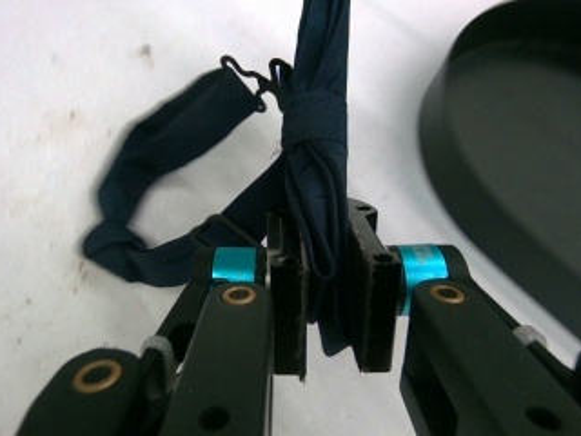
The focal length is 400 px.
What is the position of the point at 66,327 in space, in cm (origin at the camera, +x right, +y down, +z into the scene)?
(-8.1, 4.0, 13.9)

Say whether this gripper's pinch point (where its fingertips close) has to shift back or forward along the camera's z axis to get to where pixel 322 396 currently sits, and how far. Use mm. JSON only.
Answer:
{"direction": "forward", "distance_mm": 27}

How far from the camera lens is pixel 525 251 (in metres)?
0.149

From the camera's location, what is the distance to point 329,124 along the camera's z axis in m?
0.090

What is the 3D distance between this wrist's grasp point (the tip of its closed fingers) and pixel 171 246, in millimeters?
58

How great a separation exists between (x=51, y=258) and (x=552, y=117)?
0.804 ft

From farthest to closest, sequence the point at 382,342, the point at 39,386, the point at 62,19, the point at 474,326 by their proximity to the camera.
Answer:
the point at 62,19 > the point at 39,386 > the point at 382,342 > the point at 474,326

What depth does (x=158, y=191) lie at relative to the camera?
0.543 ft

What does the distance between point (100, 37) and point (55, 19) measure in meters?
0.028

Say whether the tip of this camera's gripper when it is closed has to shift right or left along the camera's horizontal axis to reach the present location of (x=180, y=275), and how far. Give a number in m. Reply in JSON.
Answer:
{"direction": "left", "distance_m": 0.045}

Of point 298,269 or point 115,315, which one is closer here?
point 298,269

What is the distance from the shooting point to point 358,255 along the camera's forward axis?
0.279 feet

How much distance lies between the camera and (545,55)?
0.224m

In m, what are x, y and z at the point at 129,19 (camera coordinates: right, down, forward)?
(-0.086, -0.106, 0.206)

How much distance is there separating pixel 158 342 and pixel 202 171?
117 millimetres

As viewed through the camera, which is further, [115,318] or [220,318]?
[115,318]

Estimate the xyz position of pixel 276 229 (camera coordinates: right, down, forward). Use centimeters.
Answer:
(-0.3, 0.3, 9.2)

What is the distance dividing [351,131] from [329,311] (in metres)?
0.116

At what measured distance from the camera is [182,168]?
0.171m

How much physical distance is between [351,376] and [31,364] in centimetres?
11.2

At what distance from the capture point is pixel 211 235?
5.40 inches

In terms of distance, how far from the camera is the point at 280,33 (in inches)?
8.36

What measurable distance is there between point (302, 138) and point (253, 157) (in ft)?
0.299

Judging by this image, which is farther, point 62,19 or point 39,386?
point 62,19

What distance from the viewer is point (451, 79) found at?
209 mm

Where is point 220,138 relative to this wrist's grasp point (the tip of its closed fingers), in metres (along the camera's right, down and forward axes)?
(-0.037, -0.042, 0.066)

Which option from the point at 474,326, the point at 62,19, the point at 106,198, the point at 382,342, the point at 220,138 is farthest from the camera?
the point at 62,19
